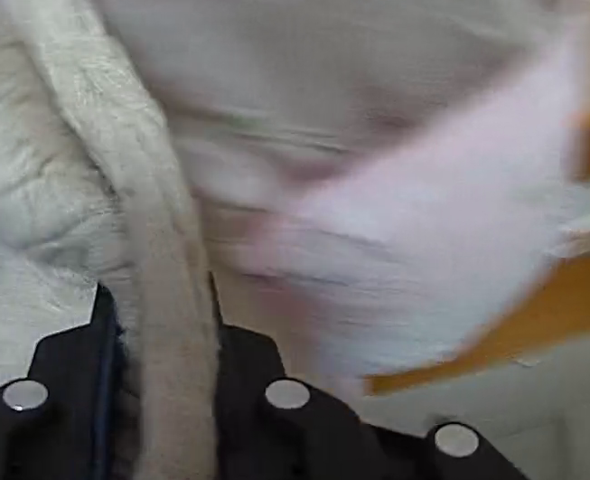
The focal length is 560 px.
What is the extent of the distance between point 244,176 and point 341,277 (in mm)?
200

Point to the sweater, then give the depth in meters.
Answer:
(161,287), 0.101 meters

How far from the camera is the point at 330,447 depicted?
0.075m

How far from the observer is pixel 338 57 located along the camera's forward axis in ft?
0.801

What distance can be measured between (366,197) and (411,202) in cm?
3.8

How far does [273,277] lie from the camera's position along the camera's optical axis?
17.85 inches

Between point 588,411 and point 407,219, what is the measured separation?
99.76 inches

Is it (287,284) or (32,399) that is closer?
(32,399)

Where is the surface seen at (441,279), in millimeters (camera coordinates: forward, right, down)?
(510, 138, 39)

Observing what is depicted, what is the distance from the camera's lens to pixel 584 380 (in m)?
2.098

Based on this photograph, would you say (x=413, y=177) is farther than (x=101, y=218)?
Yes

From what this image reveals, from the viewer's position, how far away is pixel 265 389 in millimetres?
87

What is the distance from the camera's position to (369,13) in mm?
226

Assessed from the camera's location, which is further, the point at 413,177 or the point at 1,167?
the point at 413,177

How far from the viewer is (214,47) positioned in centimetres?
21.0

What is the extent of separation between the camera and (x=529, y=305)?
179.5 cm

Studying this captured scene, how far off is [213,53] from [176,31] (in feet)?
0.070

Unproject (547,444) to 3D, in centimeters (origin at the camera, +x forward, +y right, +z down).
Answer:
(240.7, 127.4, 101.3)
